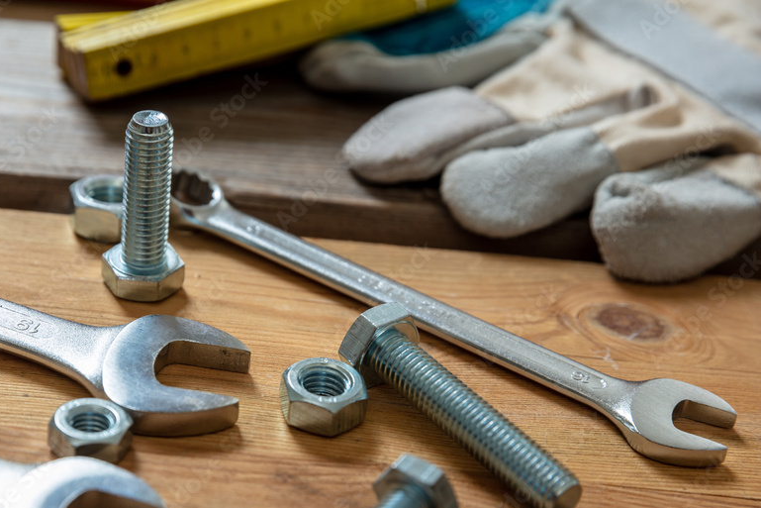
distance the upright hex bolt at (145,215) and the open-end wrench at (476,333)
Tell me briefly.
~9.2 cm
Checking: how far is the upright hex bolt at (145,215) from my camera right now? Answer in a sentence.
It's roughly 29.7 cm from the lens.
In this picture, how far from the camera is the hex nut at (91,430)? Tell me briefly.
About 26.5 cm.
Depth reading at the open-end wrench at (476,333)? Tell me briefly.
Maybe 30.1 cm.
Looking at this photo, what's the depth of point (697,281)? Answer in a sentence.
The camera is 34.3 cm from point (697,281).
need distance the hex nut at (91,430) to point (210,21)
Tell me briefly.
Approximately 19.1 cm.
